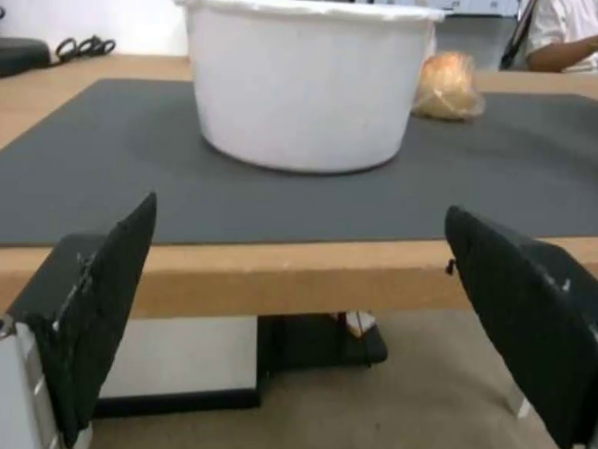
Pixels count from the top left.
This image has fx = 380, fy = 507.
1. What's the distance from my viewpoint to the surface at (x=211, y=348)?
Around 42.5 inches.
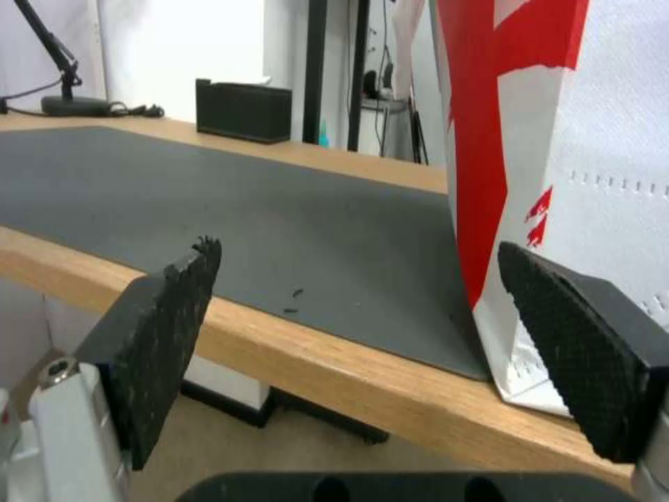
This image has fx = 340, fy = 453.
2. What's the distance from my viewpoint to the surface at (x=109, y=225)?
Around 13.3 inches.
